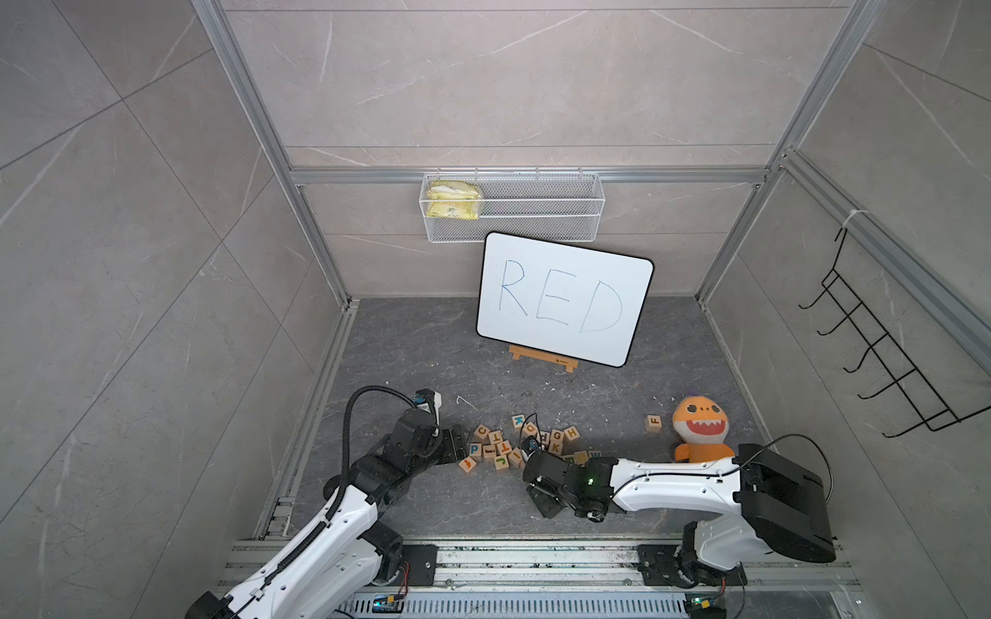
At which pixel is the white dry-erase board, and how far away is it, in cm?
(539, 294), 98.1 cm
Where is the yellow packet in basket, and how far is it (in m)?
(453, 200), 0.888 m
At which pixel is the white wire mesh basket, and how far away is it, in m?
(461, 206), 0.888 m
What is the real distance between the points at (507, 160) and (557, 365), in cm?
54.8
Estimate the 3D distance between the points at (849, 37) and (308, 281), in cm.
131.6
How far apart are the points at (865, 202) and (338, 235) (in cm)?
123.7
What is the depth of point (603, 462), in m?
0.603
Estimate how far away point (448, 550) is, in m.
0.781
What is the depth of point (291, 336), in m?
0.978
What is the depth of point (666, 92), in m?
0.811
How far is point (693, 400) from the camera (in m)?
0.910
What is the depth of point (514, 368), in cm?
105.9
